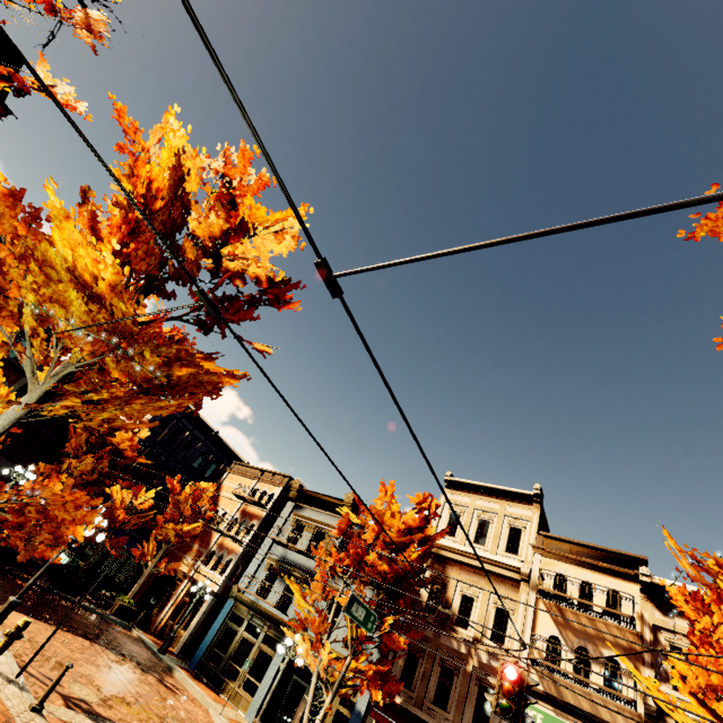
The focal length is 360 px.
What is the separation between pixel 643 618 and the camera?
1391 centimetres

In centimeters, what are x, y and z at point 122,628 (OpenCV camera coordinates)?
(-1301, 1455, 1969)

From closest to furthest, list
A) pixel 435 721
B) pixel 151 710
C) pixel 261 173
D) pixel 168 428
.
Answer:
pixel 261 173 < pixel 151 710 < pixel 435 721 < pixel 168 428

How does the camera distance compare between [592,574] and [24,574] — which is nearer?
[592,574]

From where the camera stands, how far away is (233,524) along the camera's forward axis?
24984 mm

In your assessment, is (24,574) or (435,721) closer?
(435,721)

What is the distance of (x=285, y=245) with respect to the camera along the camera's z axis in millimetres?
8070

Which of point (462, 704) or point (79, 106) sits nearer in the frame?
point (79, 106)

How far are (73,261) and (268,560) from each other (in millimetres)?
22812

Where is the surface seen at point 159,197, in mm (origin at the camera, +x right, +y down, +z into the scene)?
(-3125, -2547, 5602)

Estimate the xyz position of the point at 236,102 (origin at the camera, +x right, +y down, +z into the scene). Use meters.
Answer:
(-0.57, -1.19, 1.65)

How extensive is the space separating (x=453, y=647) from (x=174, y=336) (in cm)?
1720

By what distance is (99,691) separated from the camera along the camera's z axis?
10.9 metres

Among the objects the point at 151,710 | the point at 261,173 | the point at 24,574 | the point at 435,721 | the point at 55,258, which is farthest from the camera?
the point at 24,574

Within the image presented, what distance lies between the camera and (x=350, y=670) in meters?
13.5

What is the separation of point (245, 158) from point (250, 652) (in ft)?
76.4

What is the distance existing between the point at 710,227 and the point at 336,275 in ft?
19.4

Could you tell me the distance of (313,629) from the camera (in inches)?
551

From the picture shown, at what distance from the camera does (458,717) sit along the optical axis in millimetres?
14078

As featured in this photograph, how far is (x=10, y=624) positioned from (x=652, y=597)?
2287 centimetres

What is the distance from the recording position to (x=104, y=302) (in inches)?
201

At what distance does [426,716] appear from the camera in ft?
47.2

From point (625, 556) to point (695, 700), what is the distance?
5586mm
